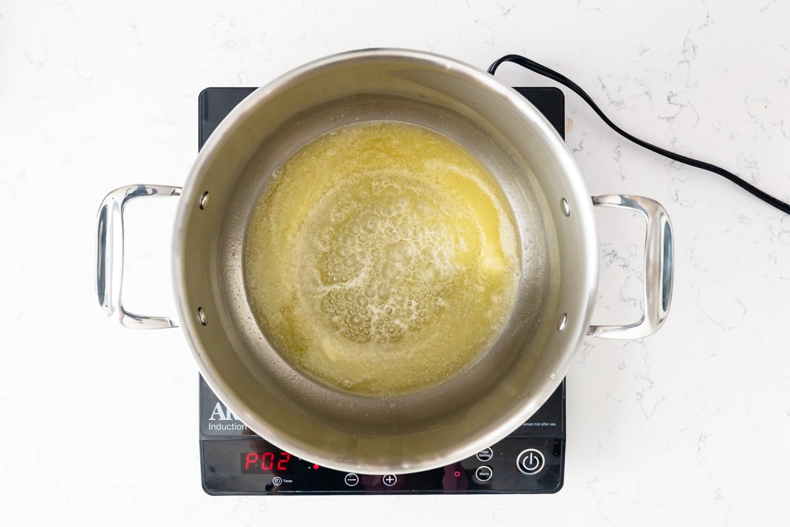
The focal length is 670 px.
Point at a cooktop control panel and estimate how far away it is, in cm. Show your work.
Location: (303, 476)
Opposite edges: (201, 379), (558, 489)
Span in pixels = √((558 − 201)² + (489 − 379)²) = 374 px
Actual span ≈ 27.9 cm
Distance = focal length × actual span / span in pixels = 670 × 27.9 / 374 = 50.0 cm
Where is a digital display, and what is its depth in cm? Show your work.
Location: (264, 462)
Opposite edges: (241, 463), (289, 460)
Span in pixels = √((289 − 241)² + (463 − 460)²) = 48 px
Actual span ≈ 3.6 cm
Distance = focal length × actual span / span in pixels = 670 × 3.6 / 48 = 50.2 cm
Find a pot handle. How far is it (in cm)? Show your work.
Location: (115, 256)
Opposite edges: (122, 186), (122, 324)
Span in pixels = 324 − 186 = 138 px
Actual span ≈ 8.9 cm
Distance = focal length × actual span / span in pixels = 670 × 8.9 / 138 = 43.2 cm
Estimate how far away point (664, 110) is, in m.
0.531
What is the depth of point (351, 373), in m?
0.530
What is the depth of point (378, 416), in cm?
51.9
